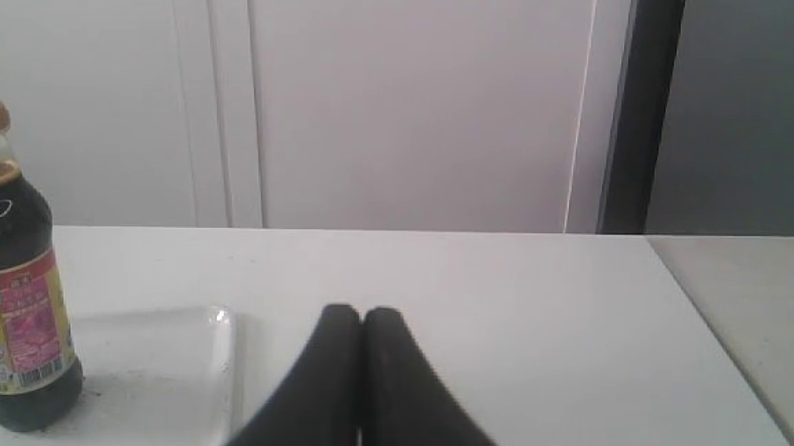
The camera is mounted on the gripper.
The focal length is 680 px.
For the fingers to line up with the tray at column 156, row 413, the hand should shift 14 cm to the left.
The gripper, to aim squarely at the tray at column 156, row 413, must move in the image down.
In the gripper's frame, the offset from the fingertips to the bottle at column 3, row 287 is 22 cm to the left, 14 cm down and 28 cm forward.
